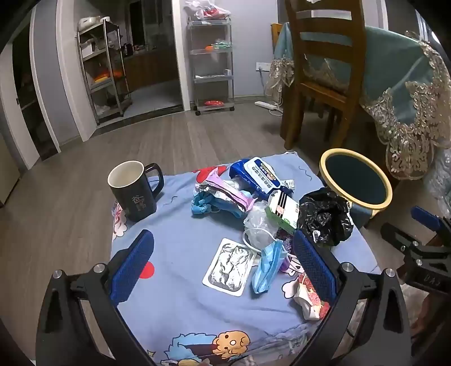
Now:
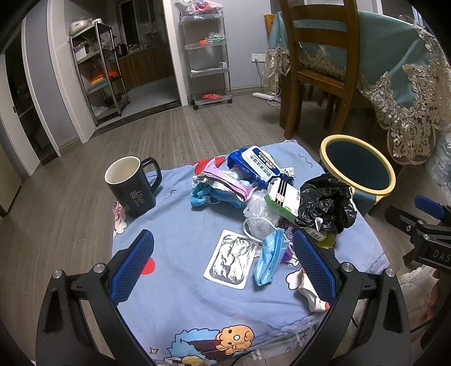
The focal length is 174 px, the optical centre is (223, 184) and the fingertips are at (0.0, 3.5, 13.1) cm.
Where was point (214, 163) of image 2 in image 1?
[216, 172]
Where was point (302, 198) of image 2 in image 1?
[301, 211]
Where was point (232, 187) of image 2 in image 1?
[233, 197]
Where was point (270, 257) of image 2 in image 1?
[268, 266]
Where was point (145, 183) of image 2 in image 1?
[147, 188]
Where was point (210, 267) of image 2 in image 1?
[209, 273]
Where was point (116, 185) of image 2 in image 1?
[119, 188]
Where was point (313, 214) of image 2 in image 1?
[311, 227]
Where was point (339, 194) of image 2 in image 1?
[337, 208]
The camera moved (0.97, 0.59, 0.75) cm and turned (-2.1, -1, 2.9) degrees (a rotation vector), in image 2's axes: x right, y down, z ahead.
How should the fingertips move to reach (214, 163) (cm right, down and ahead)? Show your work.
Same point in image 1: (216, 172)
Lens distortion: small
With the camera's turn undone = (216, 172) rotated by (2.1, 1, -2.9) degrees = (218, 166)
Disparity in x = 218 - 214 = 4 px, too small to triangulate
Depth ≈ 33.0 cm
Right of the camera = (x - centre x) · depth / focal length = (214 - 223) · 33.0 / 174 = -1.7 cm
Down from the camera = (y - centre y) · depth / focal length = (163 - 184) · 33.0 / 174 = -4.0 cm
Offset = (right, down, depth) - fingertips = (-1.7, -4.0, 33.0) - (0.0, 3.5, 13.1) = (-1.7, -7.5, 19.9) cm
Is that point where the fingertips would close? no
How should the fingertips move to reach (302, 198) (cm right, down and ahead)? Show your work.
Same point in image 1: (301, 211)
Lens distortion: small
With the camera's turn undone = (301, 211) rotated by (2.1, 1, -2.9) degrees = (305, 201)
Disparity in x = 305 - 302 = 3 px, too small to triangulate
Depth ≈ 28.2 cm
Right of the camera ≈ 13.8 cm
Down from the camera ≈ 2.5 cm
Offset = (right, down, depth) - fingertips = (13.8, 2.5, 28.2) - (0.0, 3.5, 13.1) = (13.8, -1.0, 15.1) cm
Is that point where the fingertips would close? no
